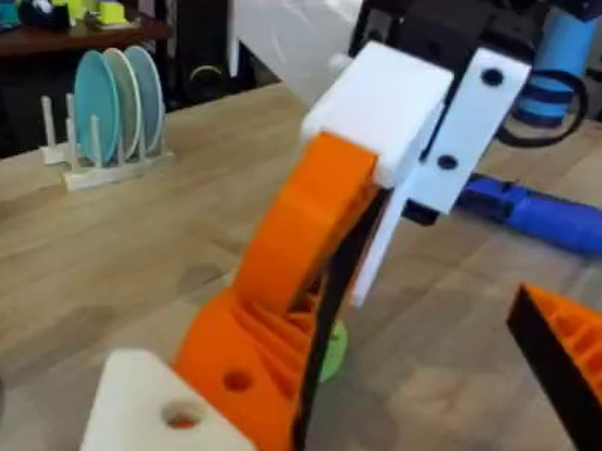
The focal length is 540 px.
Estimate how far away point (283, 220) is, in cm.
15.7
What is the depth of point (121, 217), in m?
0.535
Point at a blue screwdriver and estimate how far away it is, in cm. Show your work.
Location: (569, 224)
Edges: (548, 240), (561, 199)
Size in the image = sqrt((561 - 548)**2 + (240 - 199)**2) = 43 px
Real size ~ 4.2 cm
Depth = focal length * real size / size in the image = 540 * 4.2 / 43 = 52.7 cm
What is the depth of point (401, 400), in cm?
37.2
